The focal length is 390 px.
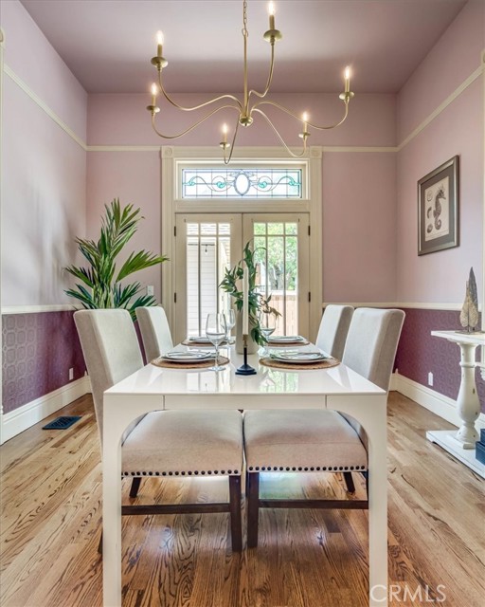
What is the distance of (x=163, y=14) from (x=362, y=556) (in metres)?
3.58

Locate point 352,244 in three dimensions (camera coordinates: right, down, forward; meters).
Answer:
(1.16, -0.62, 4.14)

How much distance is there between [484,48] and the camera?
2.64m

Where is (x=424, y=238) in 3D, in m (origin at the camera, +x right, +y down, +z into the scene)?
(1.63, -0.58, 3.53)

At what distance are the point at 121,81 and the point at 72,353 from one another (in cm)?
267

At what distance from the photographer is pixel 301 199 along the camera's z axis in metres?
4.11

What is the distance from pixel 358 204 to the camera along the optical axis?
415cm

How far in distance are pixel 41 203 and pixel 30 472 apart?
2.06m

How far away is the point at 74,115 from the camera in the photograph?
379 centimetres

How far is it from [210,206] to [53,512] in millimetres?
3075

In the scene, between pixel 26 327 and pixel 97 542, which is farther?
pixel 26 327

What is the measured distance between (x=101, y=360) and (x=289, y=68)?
341 cm

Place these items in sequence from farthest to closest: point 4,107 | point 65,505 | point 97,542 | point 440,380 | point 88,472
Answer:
point 440,380, point 4,107, point 88,472, point 65,505, point 97,542

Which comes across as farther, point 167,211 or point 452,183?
point 167,211

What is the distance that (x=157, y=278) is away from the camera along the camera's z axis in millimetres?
4117

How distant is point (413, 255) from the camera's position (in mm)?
3783

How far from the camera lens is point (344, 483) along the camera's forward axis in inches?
78.6

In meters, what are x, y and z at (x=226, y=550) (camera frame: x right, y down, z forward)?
(-0.06, 0.92, 1.46)

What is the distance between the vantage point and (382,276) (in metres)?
4.15

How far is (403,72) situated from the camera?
3.73 meters

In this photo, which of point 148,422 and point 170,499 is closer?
point 148,422

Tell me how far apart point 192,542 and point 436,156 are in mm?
3353

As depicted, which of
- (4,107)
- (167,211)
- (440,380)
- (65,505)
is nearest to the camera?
(65,505)
